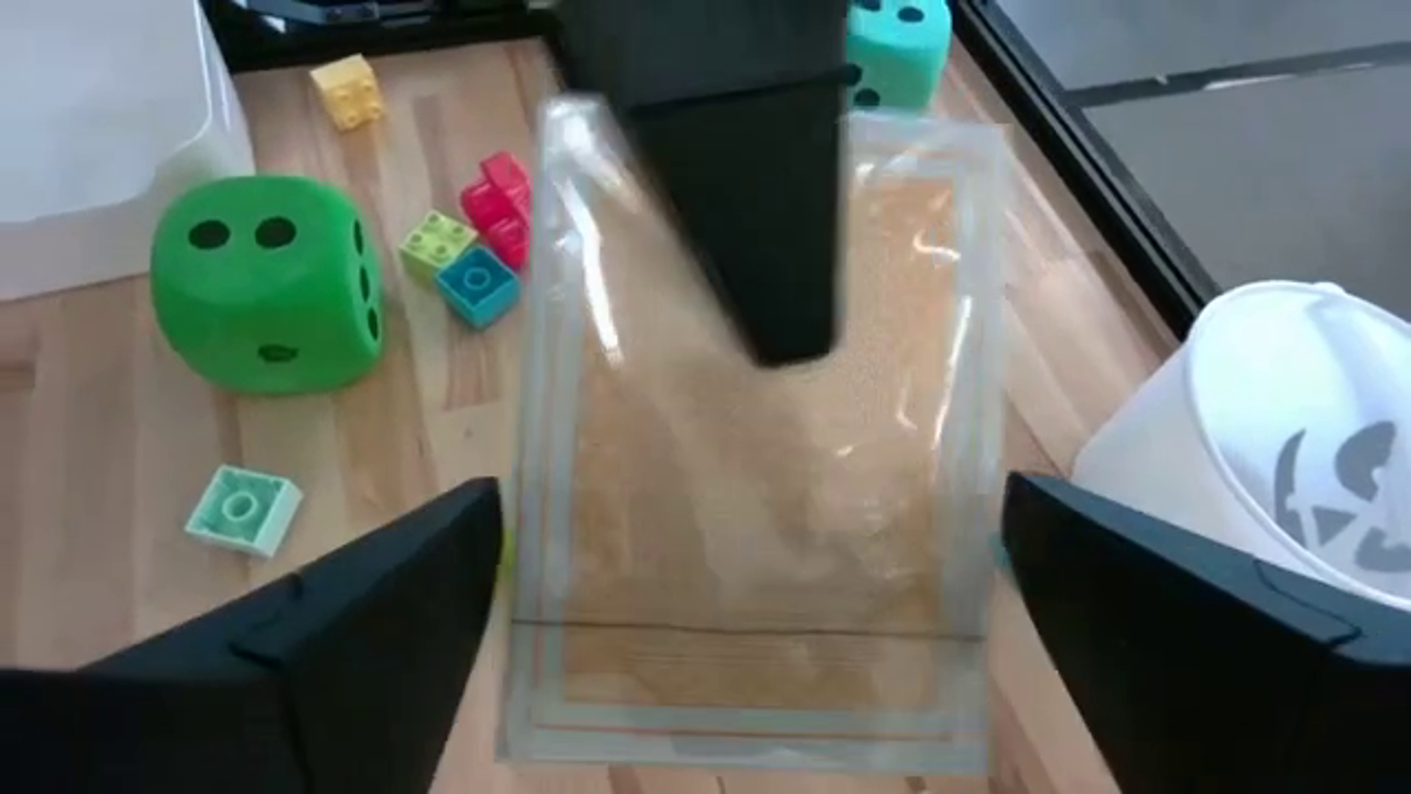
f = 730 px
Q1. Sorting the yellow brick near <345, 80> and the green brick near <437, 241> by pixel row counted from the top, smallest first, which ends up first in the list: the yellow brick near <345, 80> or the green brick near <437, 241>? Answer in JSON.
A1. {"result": "the yellow brick"}

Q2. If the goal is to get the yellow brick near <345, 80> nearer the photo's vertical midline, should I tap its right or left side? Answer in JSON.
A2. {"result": "left"}

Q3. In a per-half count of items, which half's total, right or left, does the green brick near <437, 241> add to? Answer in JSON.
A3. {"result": "left"}

